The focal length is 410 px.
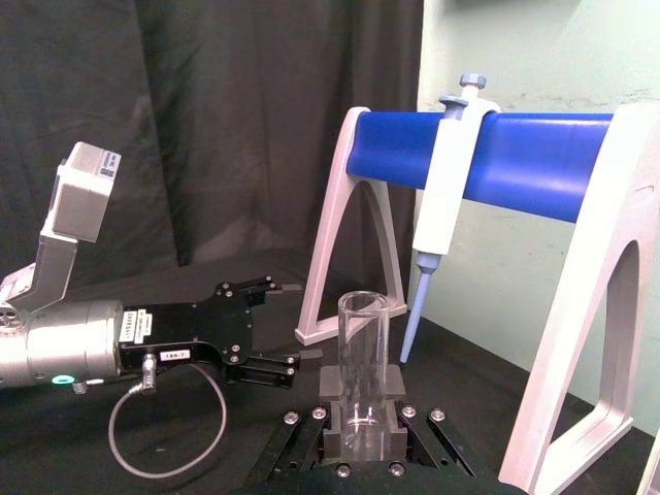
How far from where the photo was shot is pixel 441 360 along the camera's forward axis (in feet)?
1.534

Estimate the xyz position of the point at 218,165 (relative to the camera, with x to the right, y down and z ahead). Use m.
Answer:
(-0.197, -0.147, 0.720)

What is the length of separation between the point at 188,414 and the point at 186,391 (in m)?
0.034

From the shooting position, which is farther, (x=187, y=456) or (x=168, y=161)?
(x=168, y=161)

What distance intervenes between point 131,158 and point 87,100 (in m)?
0.098

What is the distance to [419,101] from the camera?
0.831 m

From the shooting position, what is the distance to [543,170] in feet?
0.894

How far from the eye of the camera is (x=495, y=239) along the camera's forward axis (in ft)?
2.543

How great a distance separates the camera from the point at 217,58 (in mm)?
661

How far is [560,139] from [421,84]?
0.612 meters

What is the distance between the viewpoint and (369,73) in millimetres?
761

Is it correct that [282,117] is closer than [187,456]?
No

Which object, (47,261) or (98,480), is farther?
(98,480)

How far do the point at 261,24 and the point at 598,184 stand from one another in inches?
24.24

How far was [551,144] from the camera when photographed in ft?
0.883

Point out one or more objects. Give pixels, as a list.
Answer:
- test tube (362, 352)

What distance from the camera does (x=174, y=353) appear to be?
301 millimetres

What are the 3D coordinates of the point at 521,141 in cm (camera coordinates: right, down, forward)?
(13.6, -7.6, 28.7)
